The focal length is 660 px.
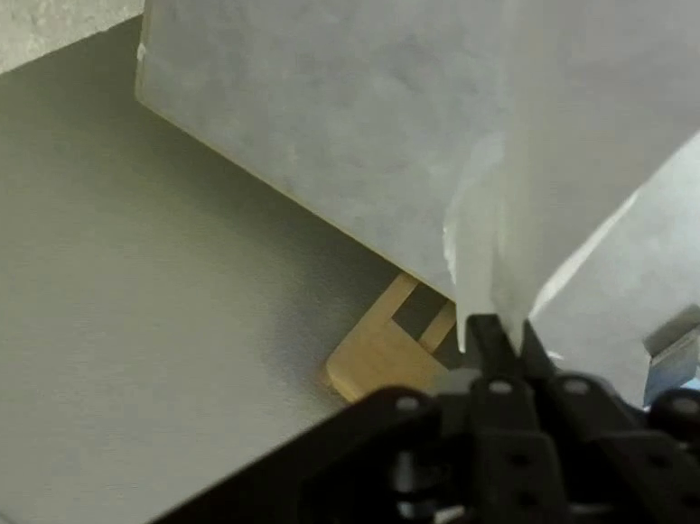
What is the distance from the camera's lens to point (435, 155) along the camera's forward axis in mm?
676

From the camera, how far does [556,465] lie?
0.309 ft

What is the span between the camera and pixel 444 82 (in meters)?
0.628

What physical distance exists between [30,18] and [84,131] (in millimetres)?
1515

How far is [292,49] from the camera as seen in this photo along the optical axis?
689mm

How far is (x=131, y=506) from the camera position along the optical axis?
2.280 feet

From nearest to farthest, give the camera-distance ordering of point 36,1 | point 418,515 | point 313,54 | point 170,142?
point 418,515 → point 313,54 → point 170,142 → point 36,1

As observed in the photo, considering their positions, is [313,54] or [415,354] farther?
[415,354]

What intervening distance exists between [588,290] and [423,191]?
202mm

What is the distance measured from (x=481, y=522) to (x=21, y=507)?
713 millimetres

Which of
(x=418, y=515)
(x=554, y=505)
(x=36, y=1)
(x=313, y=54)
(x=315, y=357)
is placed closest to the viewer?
(x=554, y=505)

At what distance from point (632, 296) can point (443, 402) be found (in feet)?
1.942

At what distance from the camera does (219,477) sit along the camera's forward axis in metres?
0.733

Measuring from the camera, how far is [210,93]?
771 millimetres

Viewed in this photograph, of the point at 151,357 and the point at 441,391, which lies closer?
the point at 441,391

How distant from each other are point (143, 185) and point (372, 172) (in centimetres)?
37.1

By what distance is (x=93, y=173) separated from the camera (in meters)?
0.923

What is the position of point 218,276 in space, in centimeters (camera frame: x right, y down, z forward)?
(-17.1, 1.9, 87.7)

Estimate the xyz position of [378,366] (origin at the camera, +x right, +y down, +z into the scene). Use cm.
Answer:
(3.3, 11.9, 74.7)

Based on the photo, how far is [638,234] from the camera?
617 mm

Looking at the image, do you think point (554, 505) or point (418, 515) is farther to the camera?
point (418, 515)

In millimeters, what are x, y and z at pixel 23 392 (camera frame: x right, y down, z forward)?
(-353, 143, 735)

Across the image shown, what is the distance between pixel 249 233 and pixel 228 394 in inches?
9.54
